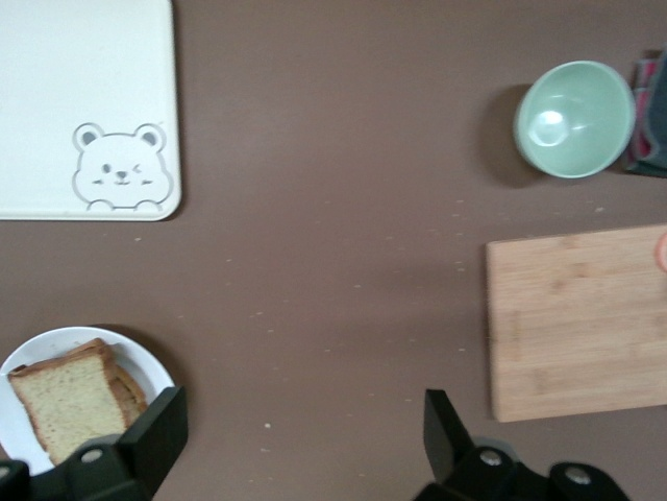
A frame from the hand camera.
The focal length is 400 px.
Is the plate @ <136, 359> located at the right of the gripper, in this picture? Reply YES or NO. NO
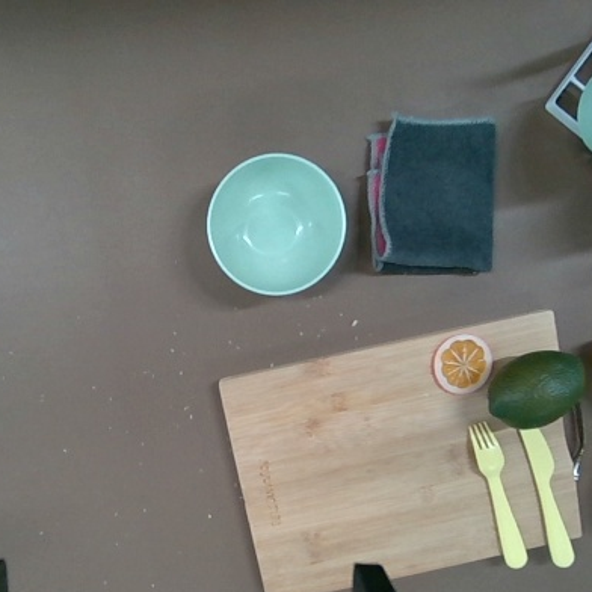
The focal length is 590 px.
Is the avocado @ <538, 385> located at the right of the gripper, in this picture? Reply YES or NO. YES
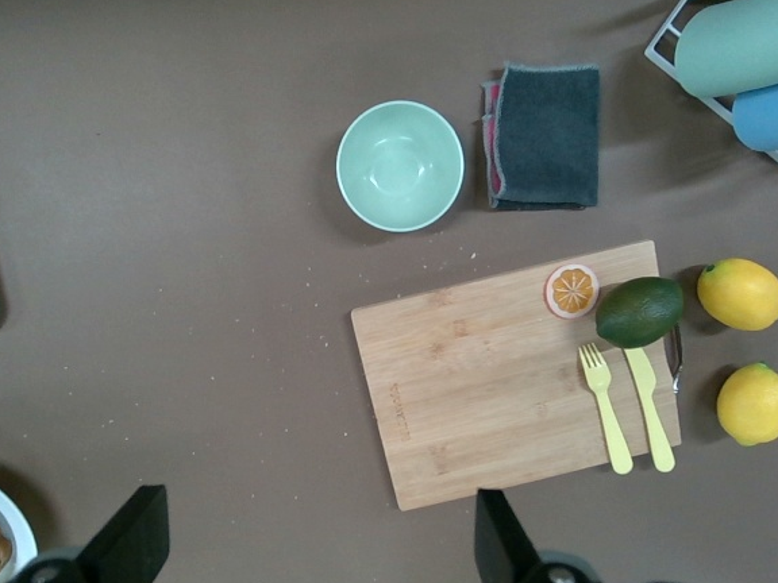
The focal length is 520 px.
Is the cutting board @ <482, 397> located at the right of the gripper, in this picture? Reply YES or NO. YES
